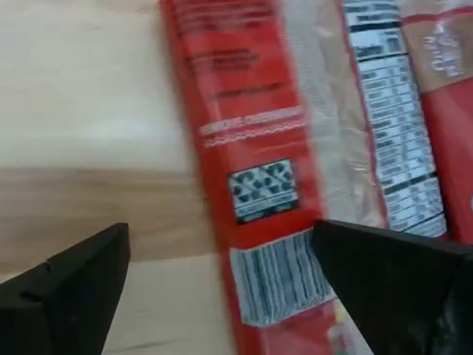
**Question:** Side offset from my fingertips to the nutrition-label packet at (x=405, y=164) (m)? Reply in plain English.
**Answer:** Roughly 0.078 m right.

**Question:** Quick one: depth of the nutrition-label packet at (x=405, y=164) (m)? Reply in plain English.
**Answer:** Approximately 0.129 m.

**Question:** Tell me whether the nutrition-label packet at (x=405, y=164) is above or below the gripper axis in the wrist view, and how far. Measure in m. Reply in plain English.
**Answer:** Just 0.018 m up.

